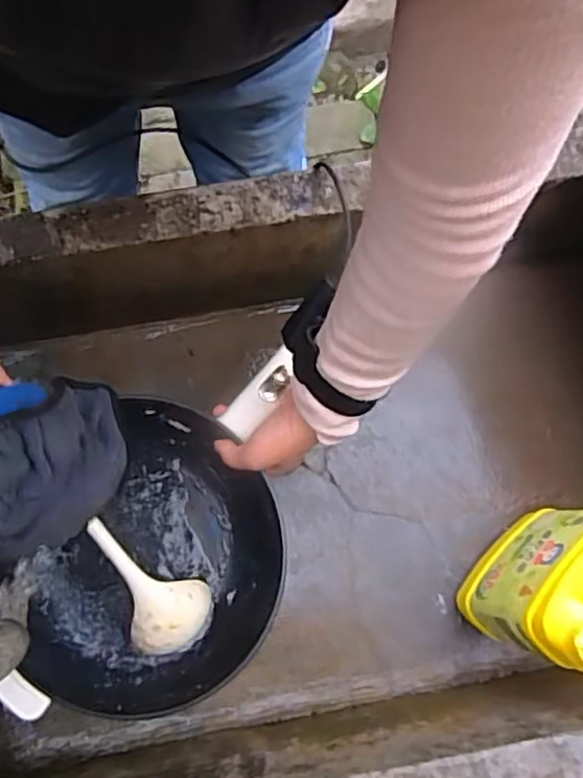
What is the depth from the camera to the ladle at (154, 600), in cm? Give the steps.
Opposite edges: (86, 530), (213, 607)
Actual size across the line of sight ~ 13.7 cm
Apparent size = sqrt((213 - 86)**2 + (607 - 530)**2) = 149 px
Focal length ~ 660 px
Distance = focal length * actual size / apparent size = 660 * 13.7 / 149 = 60.7 cm
